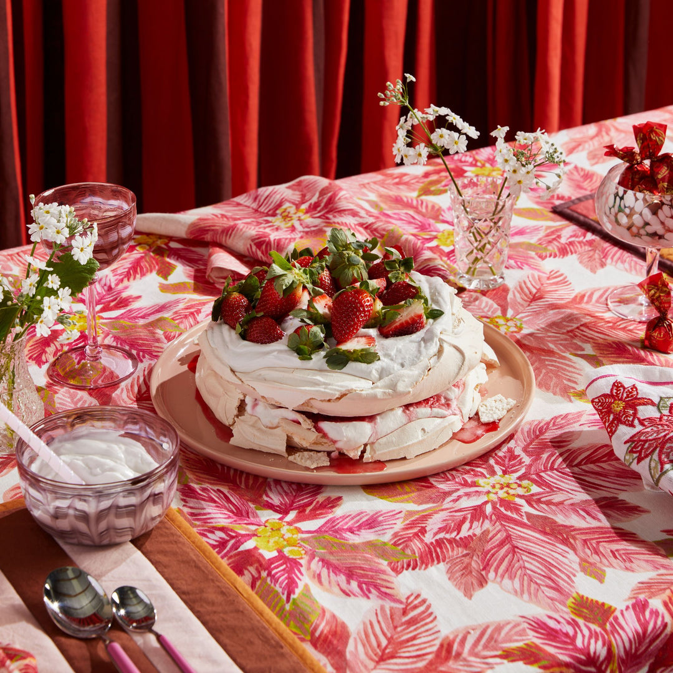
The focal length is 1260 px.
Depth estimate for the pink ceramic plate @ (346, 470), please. 94.1 cm
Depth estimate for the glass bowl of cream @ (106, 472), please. 87.4 cm
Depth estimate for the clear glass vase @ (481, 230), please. 120.7 cm
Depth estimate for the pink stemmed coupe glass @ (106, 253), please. 102.1 cm
